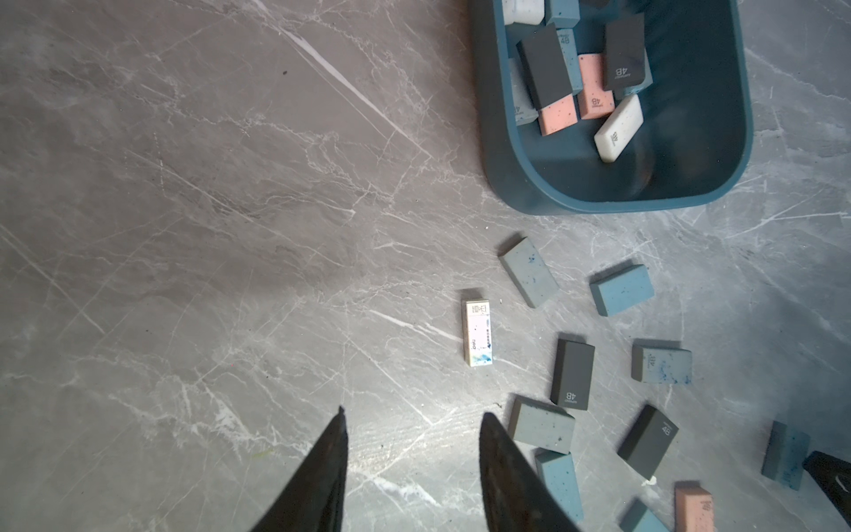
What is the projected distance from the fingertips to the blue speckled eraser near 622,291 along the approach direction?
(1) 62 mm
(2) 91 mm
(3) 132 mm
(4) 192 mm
3

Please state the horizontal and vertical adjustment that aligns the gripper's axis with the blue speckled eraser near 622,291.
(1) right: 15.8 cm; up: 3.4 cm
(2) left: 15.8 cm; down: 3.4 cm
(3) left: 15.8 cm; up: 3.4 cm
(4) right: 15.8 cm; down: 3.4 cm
4

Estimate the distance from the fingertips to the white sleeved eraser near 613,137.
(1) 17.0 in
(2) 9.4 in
2

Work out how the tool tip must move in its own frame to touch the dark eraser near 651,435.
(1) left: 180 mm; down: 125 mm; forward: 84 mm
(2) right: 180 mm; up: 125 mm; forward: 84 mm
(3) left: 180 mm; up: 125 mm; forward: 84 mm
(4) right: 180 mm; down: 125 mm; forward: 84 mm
4

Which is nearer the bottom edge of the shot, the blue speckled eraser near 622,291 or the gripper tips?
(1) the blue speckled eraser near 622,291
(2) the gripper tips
2

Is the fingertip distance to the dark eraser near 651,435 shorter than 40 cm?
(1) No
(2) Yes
2

